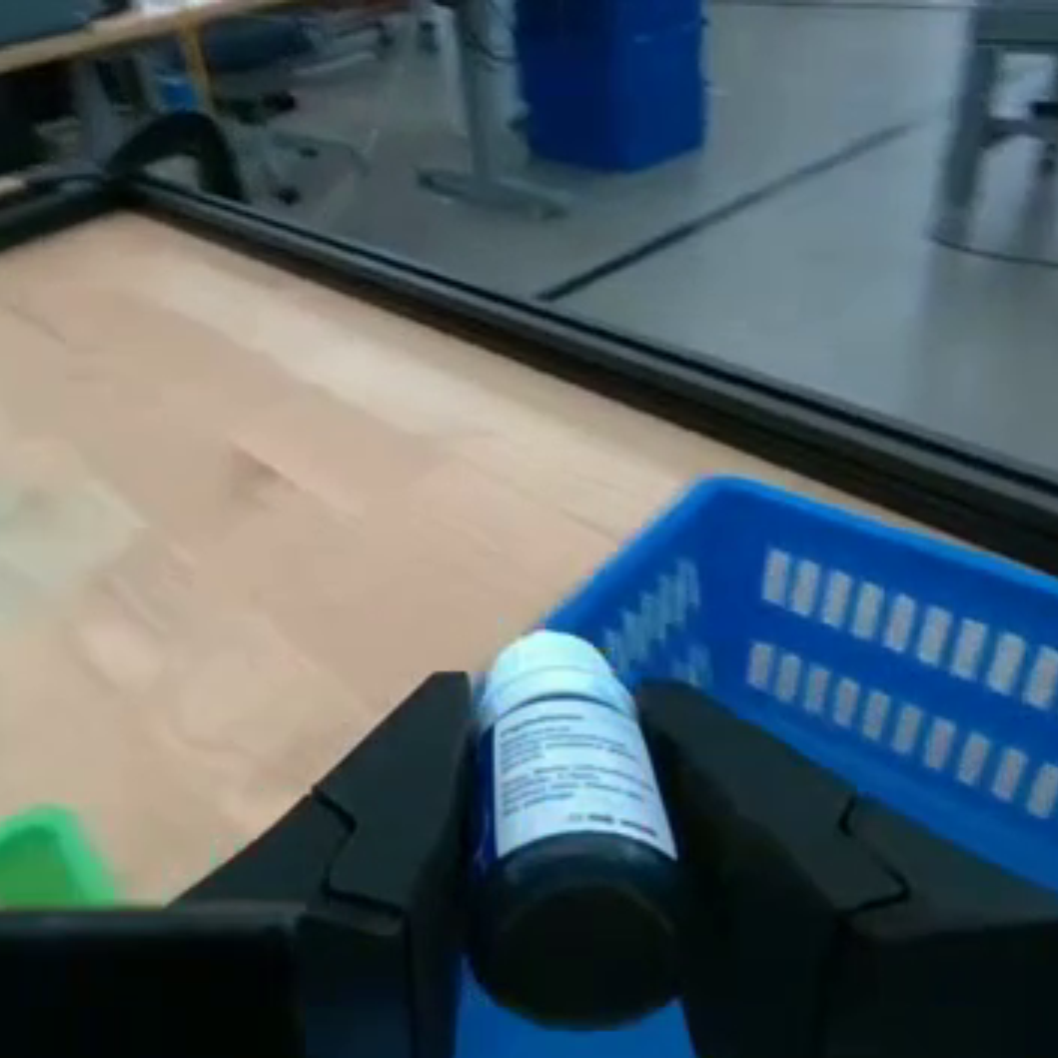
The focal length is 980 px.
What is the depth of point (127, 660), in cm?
28.8
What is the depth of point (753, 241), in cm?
260.9
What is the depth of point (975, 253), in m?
2.366
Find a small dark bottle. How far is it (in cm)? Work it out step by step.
Location: (561, 810)
Endpoints: (487, 828), (672, 828)
Size in the image = 672 - 487 = 185 px
True size ≈ 1.5 cm
Distance = focal length · true size / size in the image = 980 · 1.5 / 185 = 7.9 cm
